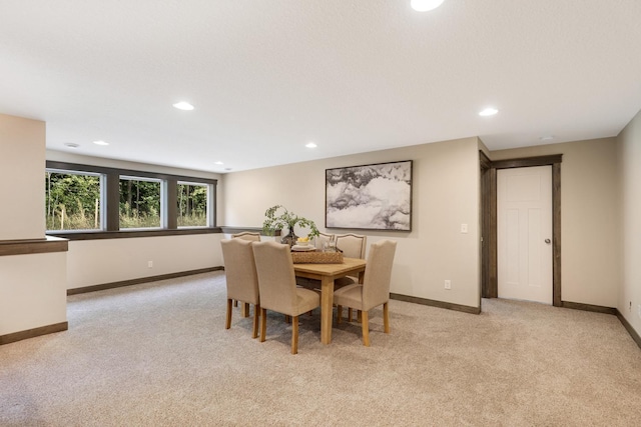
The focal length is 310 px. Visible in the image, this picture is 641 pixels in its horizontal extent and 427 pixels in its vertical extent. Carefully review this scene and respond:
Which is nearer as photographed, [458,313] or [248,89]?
[248,89]

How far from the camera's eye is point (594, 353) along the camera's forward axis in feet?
8.71

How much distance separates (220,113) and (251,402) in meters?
2.42

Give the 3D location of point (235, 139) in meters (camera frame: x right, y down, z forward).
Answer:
(-1.08, -0.95, 3.95)

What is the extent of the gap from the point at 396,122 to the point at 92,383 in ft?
11.0

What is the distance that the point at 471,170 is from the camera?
3.78 m

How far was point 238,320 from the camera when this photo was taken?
139 inches

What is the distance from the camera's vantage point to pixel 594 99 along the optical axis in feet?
8.25

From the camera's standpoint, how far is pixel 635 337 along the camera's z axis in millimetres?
2885

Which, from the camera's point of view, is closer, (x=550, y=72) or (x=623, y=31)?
(x=623, y=31)

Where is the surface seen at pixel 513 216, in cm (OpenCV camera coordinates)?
(273, 4, 438)

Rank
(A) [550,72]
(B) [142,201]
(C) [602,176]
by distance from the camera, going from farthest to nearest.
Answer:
1. (B) [142,201]
2. (C) [602,176]
3. (A) [550,72]

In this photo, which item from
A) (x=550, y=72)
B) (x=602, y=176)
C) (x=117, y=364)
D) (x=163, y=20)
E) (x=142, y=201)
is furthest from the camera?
(x=142, y=201)

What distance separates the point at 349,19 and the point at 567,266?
423 cm

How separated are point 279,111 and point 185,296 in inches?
123

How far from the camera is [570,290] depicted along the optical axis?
13.0 feet

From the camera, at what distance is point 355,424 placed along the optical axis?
1.76 meters

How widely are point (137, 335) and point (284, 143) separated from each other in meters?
2.76

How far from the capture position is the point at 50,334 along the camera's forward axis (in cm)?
307

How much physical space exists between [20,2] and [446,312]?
14.3ft

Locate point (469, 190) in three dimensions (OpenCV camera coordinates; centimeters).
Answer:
(183, -28, 381)

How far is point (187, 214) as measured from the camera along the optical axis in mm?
6461

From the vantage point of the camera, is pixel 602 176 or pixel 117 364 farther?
pixel 602 176
